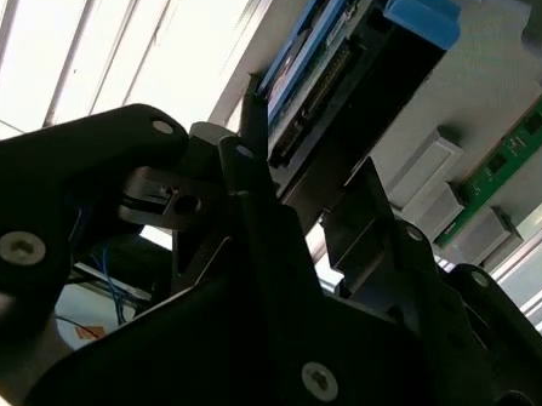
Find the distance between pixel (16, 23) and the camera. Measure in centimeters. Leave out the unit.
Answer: 26.9
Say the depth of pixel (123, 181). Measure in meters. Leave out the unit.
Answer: 0.100
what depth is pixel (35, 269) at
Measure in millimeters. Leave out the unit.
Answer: 65
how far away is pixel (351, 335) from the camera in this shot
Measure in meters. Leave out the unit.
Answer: 0.081
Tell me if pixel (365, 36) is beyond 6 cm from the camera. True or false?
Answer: true
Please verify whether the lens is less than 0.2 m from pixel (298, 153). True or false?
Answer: true
